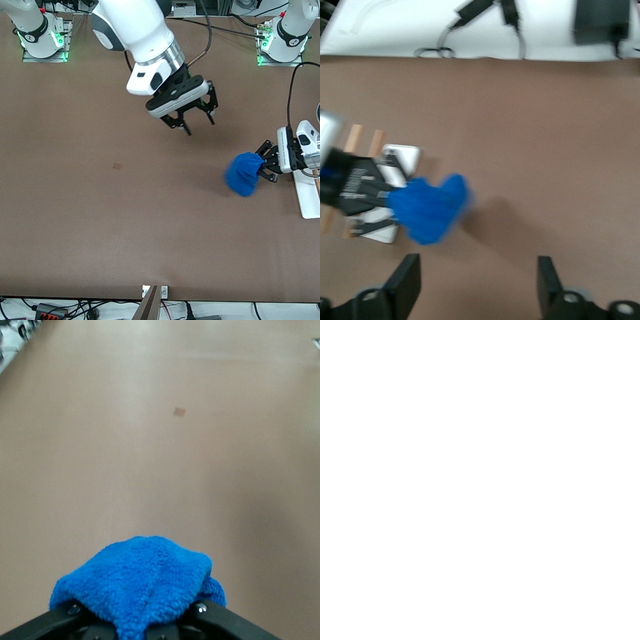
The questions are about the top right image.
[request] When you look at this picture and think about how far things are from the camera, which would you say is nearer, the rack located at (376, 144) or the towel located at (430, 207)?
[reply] The towel
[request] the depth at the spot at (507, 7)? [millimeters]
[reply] 758 mm
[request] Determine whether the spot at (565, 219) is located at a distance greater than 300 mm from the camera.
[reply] Yes
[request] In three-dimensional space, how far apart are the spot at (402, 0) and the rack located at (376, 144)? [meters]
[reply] 0.629 m
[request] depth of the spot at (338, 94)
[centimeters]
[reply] 98.2 cm
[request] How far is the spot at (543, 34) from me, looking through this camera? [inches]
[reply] 27.8 in
